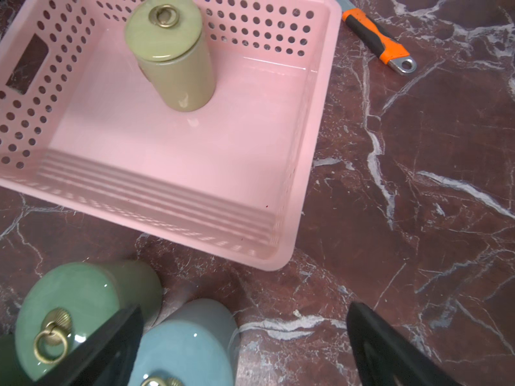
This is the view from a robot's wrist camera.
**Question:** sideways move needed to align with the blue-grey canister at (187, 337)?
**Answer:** 4.0 centimetres to the left.

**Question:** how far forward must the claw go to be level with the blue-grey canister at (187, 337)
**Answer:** 3.0 centimetres.

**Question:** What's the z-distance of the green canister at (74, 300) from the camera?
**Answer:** 15.9 centimetres.

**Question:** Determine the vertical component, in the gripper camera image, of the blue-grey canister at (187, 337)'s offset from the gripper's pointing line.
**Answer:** 6.6 centimetres down.

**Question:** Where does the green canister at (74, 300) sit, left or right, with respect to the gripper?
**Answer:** Left.

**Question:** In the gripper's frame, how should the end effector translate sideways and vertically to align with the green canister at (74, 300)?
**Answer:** 12.5 centimetres to the left and 5.1 centimetres down.

